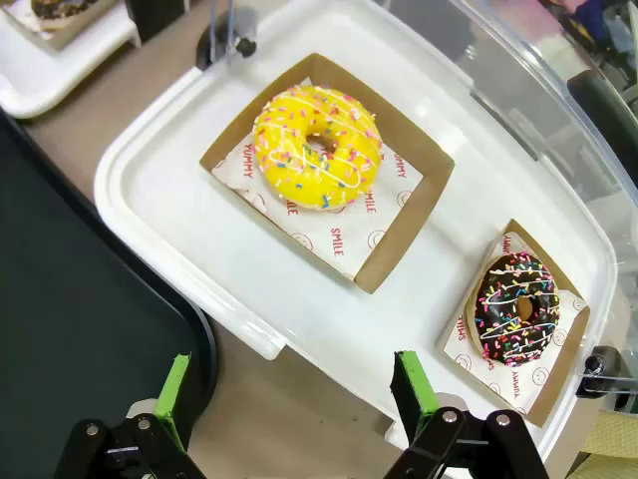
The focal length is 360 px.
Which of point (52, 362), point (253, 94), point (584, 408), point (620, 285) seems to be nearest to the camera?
point (52, 362)

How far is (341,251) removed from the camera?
260 millimetres

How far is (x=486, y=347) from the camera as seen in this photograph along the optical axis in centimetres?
24.8

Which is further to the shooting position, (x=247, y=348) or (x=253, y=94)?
(x=253, y=94)

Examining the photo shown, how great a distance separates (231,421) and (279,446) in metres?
0.039

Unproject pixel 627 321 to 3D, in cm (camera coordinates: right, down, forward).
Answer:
(40.3, 9.8, 34.1)

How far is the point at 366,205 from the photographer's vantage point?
26.9cm

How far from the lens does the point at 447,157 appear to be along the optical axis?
265mm

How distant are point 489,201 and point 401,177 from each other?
3.67 inches

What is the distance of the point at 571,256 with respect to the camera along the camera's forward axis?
32.0 centimetres

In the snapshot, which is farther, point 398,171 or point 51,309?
point 398,171

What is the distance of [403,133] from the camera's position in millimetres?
270

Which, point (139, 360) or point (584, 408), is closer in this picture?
point (139, 360)

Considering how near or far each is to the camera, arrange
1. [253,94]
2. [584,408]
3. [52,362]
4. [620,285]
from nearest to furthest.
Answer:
1. [52,362]
2. [253,94]
3. [584,408]
4. [620,285]

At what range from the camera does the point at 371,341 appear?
25.7cm

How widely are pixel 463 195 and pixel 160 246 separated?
244 mm

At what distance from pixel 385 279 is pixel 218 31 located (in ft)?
0.672

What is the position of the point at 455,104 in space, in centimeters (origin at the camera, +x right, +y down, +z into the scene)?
(13.1, -13.7, 31.4)

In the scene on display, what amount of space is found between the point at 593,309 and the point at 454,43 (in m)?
0.306

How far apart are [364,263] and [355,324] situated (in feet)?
0.147

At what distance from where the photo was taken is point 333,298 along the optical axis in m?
0.256

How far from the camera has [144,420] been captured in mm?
86

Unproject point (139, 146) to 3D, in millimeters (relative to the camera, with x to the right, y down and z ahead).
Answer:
(-127, -71, 225)
